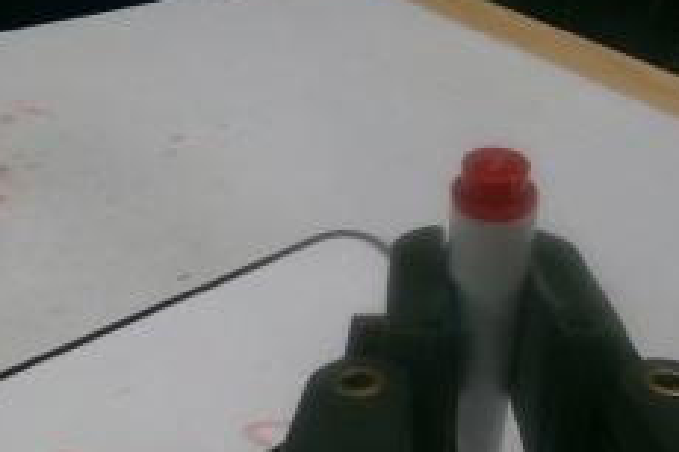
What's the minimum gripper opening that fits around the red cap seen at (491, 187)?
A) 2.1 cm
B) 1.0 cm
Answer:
B)
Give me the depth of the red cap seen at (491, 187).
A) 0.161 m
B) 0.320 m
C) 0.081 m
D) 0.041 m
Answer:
C)
